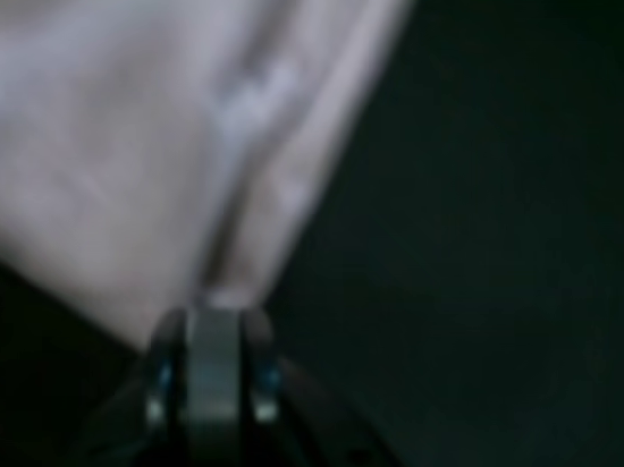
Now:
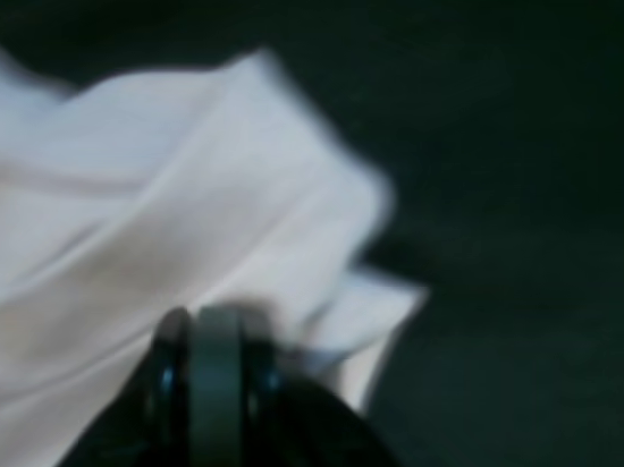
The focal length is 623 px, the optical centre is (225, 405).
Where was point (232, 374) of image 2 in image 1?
on the gripper
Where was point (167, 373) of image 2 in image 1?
on the gripper
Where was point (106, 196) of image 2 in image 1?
out of view
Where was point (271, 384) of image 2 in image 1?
on the gripper
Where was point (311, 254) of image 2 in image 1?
out of view
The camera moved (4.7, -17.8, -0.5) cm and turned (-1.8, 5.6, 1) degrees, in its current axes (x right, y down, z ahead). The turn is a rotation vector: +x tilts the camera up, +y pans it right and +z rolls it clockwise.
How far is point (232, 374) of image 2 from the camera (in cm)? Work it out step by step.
Match in image 1: it moves with the camera, so can't triangulate
Depth by eye ≈ 9.4 cm
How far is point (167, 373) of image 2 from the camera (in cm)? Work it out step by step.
Match in image 1: it moves with the camera, so can't triangulate
Depth by eye ≈ 9.5 cm
